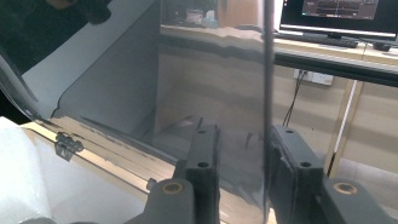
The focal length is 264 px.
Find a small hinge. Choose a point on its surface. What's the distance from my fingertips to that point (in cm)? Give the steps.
Where the fingertips would meet: at (241, 145), depth ≈ 11.2 cm
Small hinge: at (67, 144), depth ≈ 20.3 cm
Forward = object depth - fingertip depth = 20.3 - 11.2 = 9.1 cm
Right of the fingertips ≈ -12.8 cm
Down from the fingertips ≈ 0.5 cm
Total distance = √(forward² + right² + down²) = √(9.1² + (-12.8)² + 0.5²) = 15.7 cm
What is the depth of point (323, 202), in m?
0.067
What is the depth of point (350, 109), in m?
1.176
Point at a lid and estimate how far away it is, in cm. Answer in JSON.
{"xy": [116, 89], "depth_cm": 14.6}
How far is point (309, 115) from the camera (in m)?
1.267
